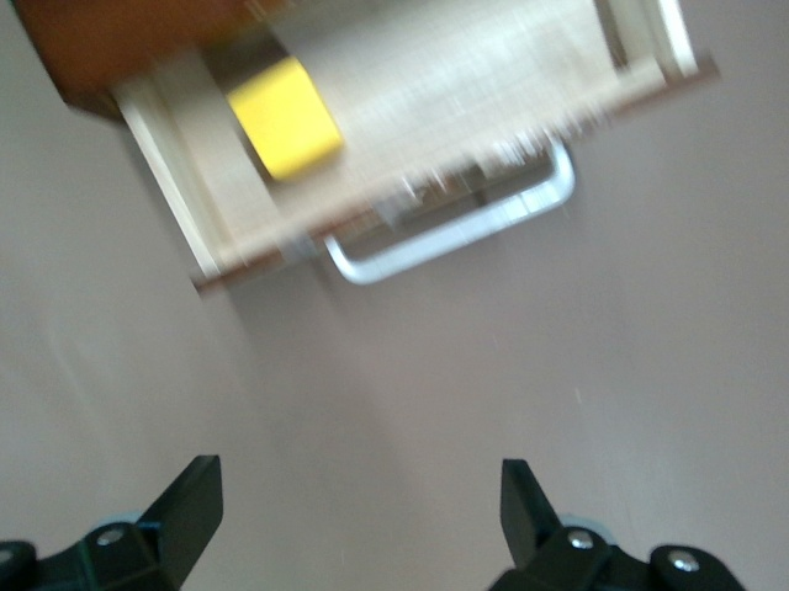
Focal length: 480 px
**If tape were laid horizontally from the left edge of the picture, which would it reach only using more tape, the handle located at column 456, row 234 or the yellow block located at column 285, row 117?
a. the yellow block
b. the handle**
b.

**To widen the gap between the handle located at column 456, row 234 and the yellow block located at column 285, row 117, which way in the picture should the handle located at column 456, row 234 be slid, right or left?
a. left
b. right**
b.

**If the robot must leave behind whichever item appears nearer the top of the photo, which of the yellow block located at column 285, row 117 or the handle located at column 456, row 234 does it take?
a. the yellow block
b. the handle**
b.

